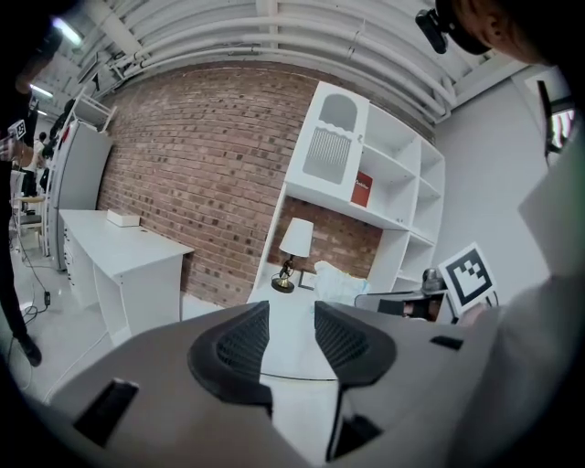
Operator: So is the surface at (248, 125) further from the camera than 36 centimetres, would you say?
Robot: yep
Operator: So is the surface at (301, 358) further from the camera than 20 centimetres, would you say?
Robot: yep
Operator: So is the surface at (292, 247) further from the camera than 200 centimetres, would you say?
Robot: nope
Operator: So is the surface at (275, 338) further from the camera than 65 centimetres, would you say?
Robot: nope
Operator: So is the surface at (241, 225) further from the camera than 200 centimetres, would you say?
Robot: nope
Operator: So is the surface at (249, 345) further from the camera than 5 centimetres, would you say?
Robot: yep
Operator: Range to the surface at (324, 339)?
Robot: Looks like 8.5 centimetres.
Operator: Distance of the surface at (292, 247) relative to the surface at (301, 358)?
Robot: That's roughly 45.4 centimetres.
